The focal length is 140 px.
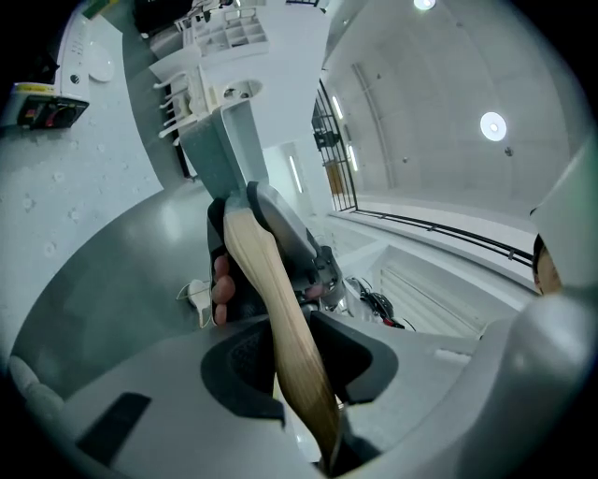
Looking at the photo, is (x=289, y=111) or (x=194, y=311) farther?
(x=289, y=111)

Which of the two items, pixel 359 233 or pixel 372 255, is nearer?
pixel 372 255

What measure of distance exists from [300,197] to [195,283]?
4073mm

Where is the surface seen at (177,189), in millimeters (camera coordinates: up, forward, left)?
(815, 1712, 1859)

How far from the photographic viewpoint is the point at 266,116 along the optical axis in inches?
68.73

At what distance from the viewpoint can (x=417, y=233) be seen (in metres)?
1.356

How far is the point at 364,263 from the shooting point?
1.669 m

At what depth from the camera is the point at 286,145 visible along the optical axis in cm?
388.8

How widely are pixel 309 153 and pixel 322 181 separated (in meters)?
0.879

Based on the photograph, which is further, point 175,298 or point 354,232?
point 354,232

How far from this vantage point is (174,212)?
5.318 ft

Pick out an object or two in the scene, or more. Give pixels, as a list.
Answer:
- stove [42, 108]

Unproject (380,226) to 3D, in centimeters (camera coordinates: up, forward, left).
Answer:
(23.4, 195.6, -124.9)

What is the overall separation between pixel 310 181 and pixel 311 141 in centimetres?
116.9

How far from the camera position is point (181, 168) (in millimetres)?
1825

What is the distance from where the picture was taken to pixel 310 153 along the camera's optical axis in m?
3.656

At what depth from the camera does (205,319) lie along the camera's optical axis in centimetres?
120.3

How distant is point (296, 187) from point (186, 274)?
3.994 m
